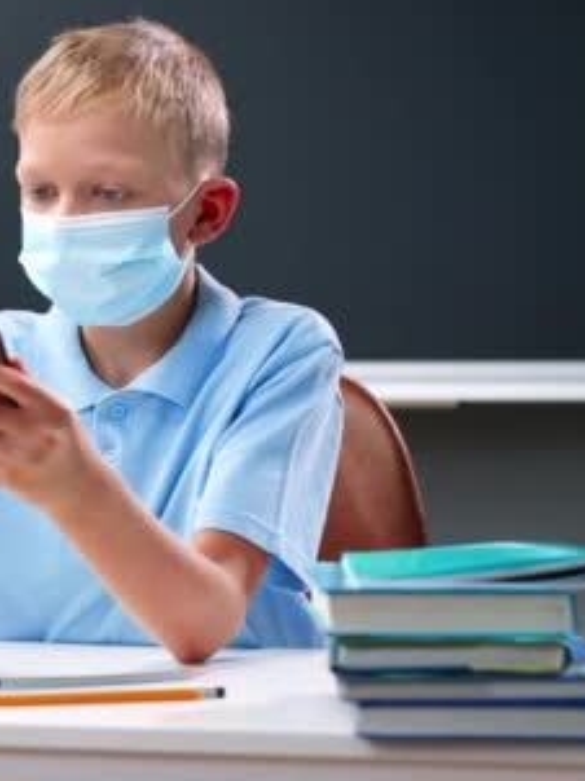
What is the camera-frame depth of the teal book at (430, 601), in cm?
220.4
